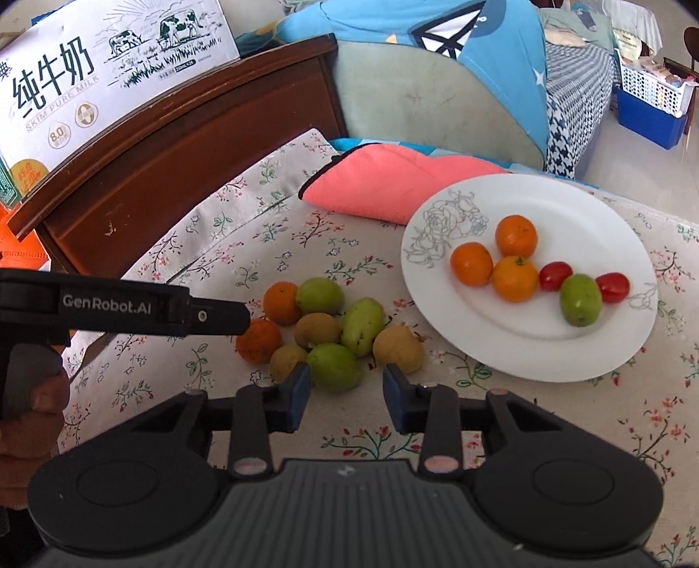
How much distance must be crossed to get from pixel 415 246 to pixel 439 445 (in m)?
0.19

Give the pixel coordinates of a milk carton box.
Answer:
(87,74)

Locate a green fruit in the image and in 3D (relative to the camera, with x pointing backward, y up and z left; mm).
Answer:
[579,299], at (-158, -3, -141)

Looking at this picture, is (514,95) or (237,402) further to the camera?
(514,95)

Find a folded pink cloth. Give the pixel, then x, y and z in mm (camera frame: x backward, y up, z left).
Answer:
[393, 183], at (-298, 106, -47)

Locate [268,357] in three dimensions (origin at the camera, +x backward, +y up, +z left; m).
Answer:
(-0.209, -0.042, 0.051)

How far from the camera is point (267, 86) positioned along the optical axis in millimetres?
361

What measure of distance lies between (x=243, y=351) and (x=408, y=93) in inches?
15.19

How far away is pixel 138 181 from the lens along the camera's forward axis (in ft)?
0.99

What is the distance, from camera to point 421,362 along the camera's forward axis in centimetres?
18.1

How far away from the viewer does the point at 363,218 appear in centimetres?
31.1

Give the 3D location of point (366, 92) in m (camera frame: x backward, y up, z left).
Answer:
(-0.422, 0.302, -0.033)

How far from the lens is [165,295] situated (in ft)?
0.40

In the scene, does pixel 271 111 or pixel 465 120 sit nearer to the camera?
pixel 465 120

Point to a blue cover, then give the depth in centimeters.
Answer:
(480, 57), 26.9 centimeters

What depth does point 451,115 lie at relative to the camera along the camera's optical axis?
1.175 feet

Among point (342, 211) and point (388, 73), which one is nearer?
point (342, 211)

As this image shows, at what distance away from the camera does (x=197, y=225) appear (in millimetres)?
348

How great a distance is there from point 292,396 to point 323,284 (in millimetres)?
129

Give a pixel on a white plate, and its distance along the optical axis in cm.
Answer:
(568, 209), 23.1 cm

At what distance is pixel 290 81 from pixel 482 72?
258 mm

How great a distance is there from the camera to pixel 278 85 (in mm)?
374
